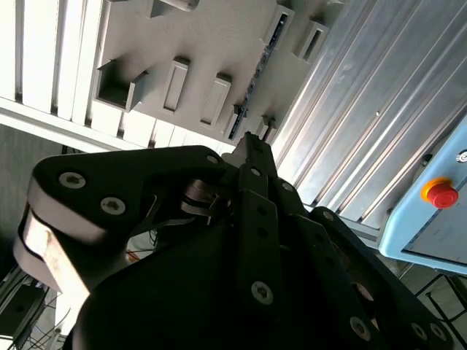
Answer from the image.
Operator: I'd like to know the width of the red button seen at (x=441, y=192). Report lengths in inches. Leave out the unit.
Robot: 1.2
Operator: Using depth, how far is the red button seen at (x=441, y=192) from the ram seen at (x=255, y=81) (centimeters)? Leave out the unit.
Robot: 24.8
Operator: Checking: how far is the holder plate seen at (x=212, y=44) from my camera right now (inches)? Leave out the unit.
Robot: 11.6
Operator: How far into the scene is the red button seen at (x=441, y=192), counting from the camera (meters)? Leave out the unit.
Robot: 0.328
